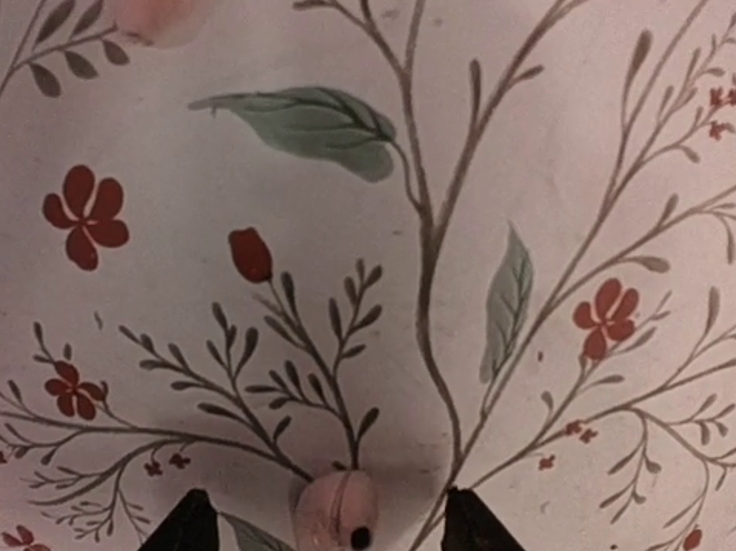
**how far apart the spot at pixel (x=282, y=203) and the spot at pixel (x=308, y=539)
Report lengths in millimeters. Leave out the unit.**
74

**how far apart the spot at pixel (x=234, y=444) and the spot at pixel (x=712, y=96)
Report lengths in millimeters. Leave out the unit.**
113

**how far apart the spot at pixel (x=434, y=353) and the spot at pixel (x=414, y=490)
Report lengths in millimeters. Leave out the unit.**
33

